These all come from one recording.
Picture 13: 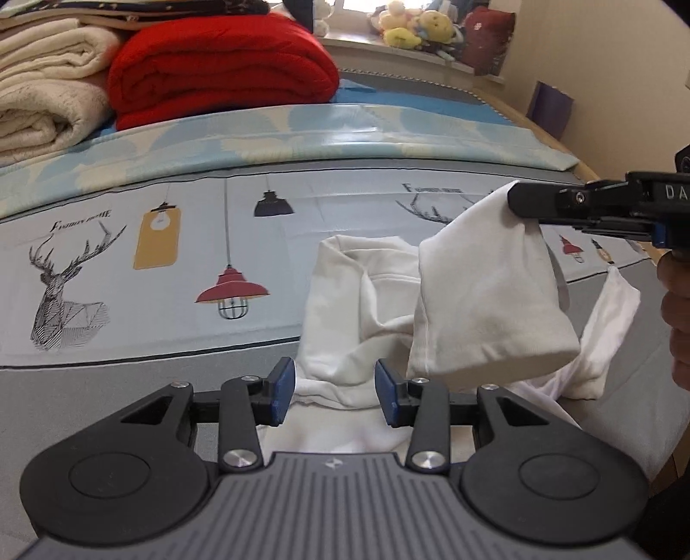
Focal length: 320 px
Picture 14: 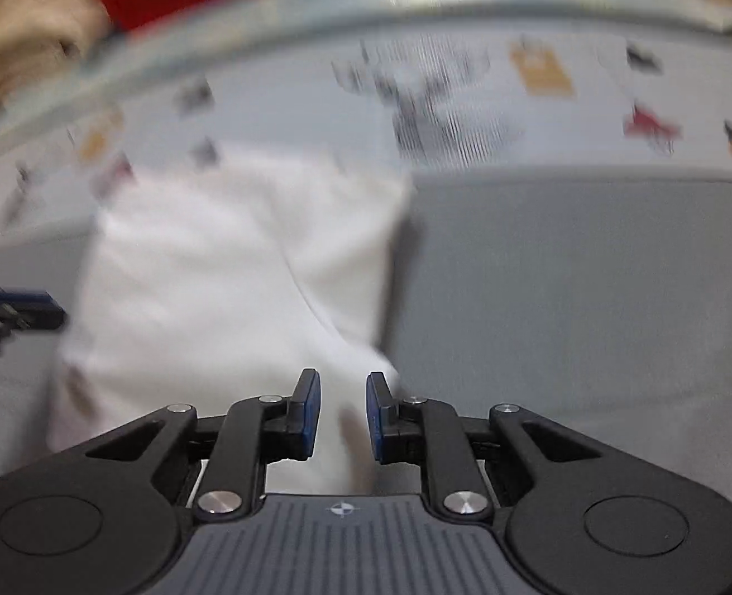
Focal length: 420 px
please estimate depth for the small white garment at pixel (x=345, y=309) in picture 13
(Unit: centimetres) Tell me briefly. Around 32.0 centimeters.
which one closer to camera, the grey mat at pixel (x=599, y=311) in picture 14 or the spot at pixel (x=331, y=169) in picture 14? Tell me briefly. I'd say the grey mat at pixel (x=599, y=311) in picture 14.
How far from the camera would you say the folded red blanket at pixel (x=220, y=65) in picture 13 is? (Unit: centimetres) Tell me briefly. Depth: 55.5 centimeters.
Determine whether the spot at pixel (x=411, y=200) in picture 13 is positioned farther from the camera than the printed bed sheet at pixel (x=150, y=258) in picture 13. Yep
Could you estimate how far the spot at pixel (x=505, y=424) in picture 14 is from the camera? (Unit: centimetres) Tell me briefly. The depth is 8.5 centimeters.
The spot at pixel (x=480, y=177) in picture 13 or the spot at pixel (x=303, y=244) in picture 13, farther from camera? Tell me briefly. I'd go with the spot at pixel (x=480, y=177) in picture 13.
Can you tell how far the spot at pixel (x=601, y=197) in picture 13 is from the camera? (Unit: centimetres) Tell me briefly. Looks like 10.6 centimeters.
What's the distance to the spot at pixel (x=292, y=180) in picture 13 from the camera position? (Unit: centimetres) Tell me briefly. Maybe 51.0 centimeters.
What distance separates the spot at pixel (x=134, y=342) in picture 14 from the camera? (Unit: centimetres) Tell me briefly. Close to 24.5 centimeters.
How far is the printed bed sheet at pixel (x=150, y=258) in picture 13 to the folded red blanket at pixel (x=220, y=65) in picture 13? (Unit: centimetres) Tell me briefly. ~49.8 centimeters
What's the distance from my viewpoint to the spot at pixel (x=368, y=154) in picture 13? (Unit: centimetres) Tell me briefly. The depth is 59.5 centimeters.
